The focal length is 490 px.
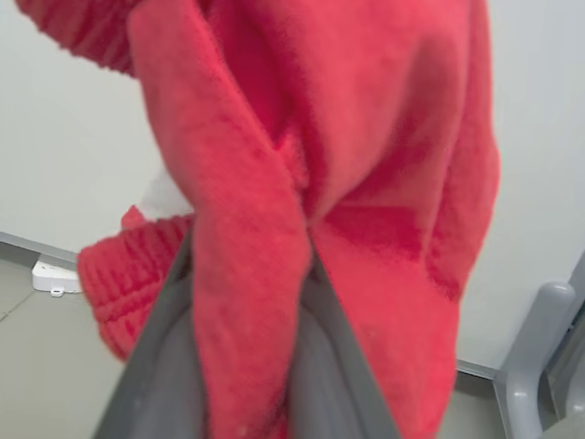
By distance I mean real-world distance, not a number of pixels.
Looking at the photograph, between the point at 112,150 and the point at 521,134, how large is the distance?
51.5 cm

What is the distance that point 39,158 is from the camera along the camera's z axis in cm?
69.2

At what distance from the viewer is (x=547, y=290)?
2.055 ft

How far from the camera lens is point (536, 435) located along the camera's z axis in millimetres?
638

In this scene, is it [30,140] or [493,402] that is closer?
[30,140]

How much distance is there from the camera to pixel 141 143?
25.29 inches

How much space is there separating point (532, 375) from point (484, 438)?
0.11 m

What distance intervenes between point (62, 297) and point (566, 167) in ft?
2.47

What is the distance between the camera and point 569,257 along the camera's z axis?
1.981 ft

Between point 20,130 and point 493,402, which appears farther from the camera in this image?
point 493,402

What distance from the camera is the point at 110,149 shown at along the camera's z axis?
0.66m

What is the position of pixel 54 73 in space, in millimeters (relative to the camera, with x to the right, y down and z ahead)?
(-322, -197, 615)

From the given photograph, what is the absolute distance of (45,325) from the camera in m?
0.74

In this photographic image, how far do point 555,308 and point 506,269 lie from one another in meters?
0.08

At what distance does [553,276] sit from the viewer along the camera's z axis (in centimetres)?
62.1

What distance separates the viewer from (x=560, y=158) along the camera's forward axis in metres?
0.55

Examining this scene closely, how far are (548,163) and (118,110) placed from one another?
0.53 meters

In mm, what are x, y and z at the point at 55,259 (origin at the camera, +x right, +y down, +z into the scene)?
(-414, 71, 816)

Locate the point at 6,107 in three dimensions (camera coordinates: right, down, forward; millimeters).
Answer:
(-418, -164, 660)

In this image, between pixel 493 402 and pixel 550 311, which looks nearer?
pixel 550 311

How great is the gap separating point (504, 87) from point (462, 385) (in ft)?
1.56
